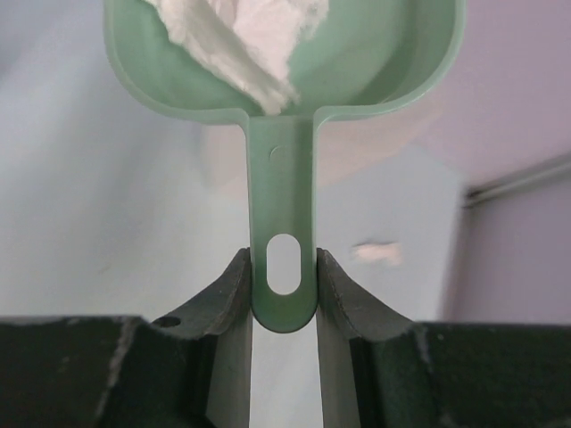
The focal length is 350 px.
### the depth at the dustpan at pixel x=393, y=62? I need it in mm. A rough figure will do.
151

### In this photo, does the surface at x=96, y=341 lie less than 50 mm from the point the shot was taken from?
yes

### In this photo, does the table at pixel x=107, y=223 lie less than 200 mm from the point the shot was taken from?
no

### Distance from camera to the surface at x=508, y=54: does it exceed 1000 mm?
no

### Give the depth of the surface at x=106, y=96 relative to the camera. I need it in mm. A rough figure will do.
497

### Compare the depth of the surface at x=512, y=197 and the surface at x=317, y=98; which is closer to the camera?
surface at x=317, y=98

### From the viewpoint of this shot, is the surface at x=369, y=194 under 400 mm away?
no

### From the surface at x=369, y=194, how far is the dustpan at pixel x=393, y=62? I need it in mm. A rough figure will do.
482

